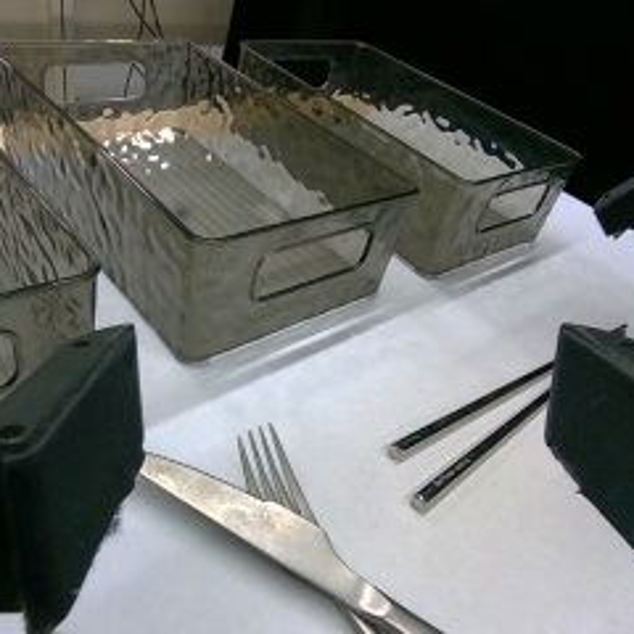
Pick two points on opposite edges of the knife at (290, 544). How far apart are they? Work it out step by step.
Physical size ≈ 1.9 cm
Endpoints: (278, 564), (305, 522)
Size in pixels = √((305 − 278)² + (564 − 522)²) = 50 px
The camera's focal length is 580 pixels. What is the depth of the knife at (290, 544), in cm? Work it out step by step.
Depth = focal length × physical size / size in pixels = 580 × 1.9 / 50 = 22.0 cm
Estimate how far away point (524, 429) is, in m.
0.310
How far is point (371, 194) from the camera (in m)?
0.360
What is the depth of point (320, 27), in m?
1.000
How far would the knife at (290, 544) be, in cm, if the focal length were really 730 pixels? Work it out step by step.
Depth = focal length × physical size / size in pixels = 730 × 1.9 / 50 = 27.7 cm
